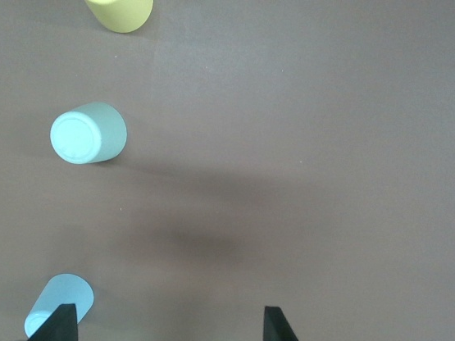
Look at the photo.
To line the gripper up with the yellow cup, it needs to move 6.7 cm to the left.
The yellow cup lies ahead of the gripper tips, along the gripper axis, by 20.5 cm.
